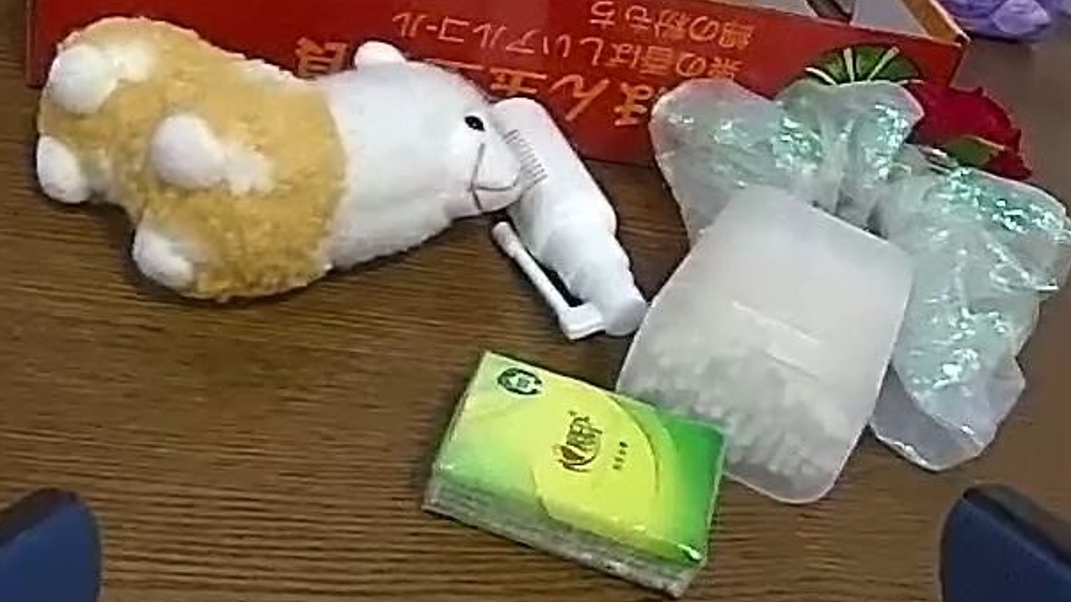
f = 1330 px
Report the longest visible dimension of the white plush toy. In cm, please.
13.9 cm
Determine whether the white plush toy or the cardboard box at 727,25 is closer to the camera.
the white plush toy
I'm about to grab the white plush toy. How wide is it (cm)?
5.9 cm
